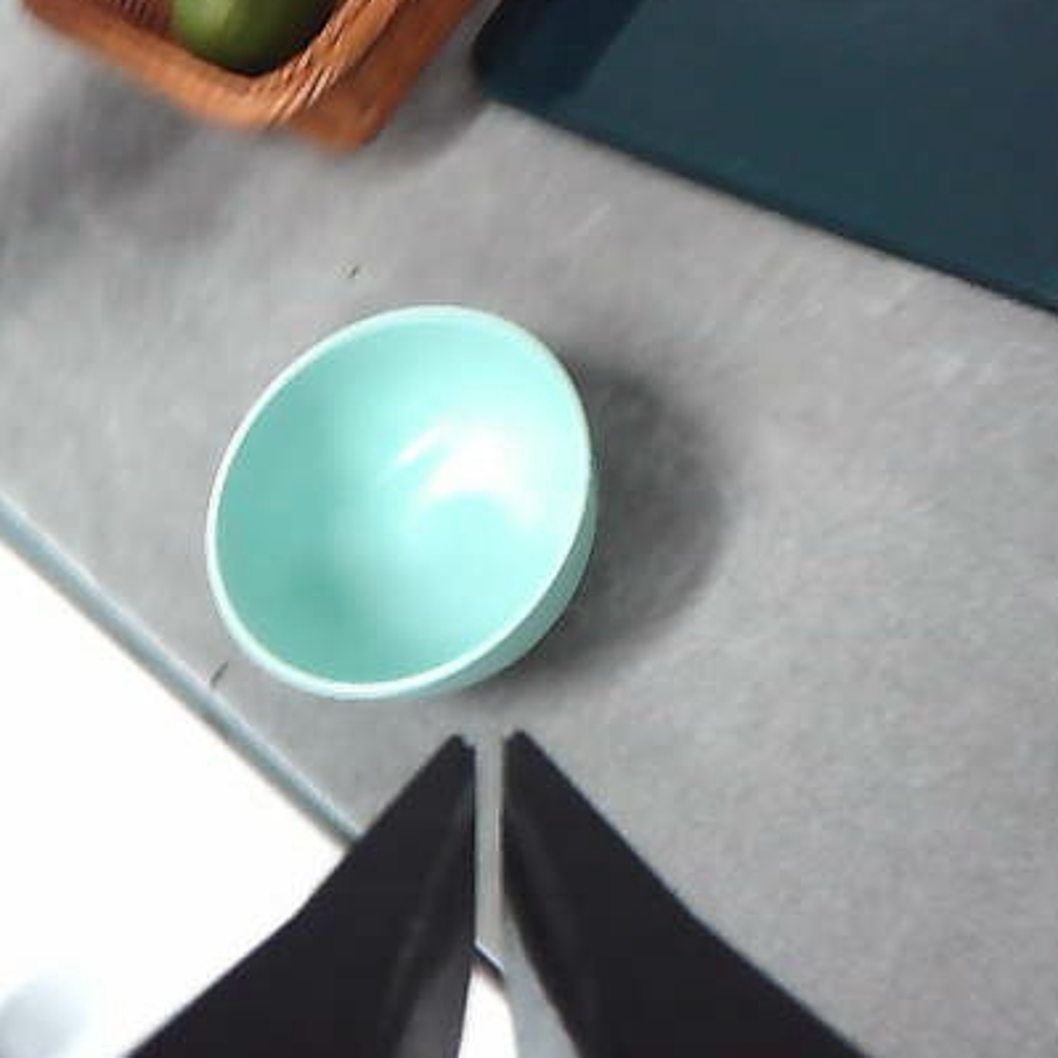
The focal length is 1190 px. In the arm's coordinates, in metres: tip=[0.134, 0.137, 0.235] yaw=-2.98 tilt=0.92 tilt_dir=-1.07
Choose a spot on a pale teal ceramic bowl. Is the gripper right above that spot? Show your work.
Pale teal ceramic bowl: pixel (401, 499)
Spot straight below the gripper: (832, 976)
Offset right in the image ≈ -0.118 m
Offset up in the image ≈ 0.150 m
Image right, in the arm's axes = (cos(yaw), sin(yaw)) = (cos(-2.98), sin(-2.98)) = (-0.987, -0.161)
Image up, in the arm's axes = (-sin(yaw), cos(yaw)) = (0.161, -0.987)
Move = offset right × image right + offset up × image up = -0.118 × (-0.987, -0.161) + 0.150 × (0.161, -0.987) = (0.141, -0.129) m
Target = tip + move = (0.134, 0.137) + (0.141, -0.129) = (0.275, 0.008) m
Distance to move = √(0.141² + (-0.129)²) = 0.191 m
Lined up (within 0.02 m)? 0.191 ≥ 0.02, so no
